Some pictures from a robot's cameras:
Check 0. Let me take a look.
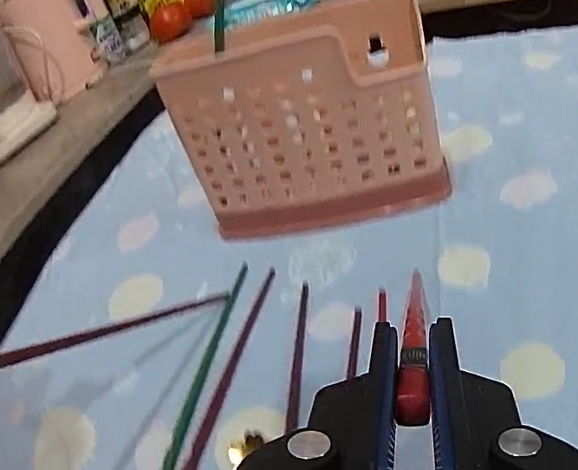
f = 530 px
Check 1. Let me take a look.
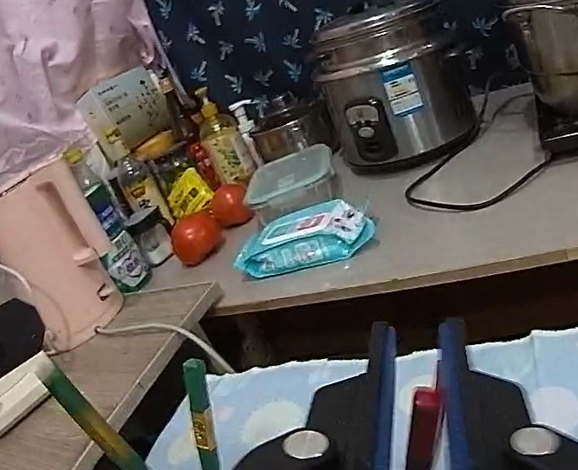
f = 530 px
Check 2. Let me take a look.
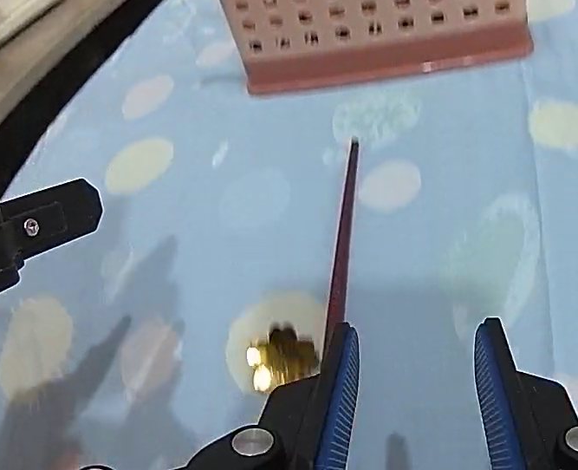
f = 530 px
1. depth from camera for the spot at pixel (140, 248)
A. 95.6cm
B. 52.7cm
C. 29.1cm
C. 29.1cm
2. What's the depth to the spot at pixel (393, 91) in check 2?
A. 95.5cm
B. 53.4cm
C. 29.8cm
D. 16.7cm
C. 29.8cm
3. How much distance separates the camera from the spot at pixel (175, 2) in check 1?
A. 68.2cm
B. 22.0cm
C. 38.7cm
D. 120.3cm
D. 120.3cm
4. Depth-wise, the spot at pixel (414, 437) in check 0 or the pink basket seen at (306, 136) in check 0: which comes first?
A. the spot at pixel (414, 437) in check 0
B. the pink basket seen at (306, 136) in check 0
A. the spot at pixel (414, 437) in check 0
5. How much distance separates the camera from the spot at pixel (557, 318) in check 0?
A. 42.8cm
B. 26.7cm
B. 26.7cm
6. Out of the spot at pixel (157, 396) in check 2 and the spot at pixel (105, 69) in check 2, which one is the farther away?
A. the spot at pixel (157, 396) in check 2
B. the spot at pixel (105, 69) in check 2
B. the spot at pixel (105, 69) in check 2
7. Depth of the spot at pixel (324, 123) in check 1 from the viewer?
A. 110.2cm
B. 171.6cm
A. 110.2cm
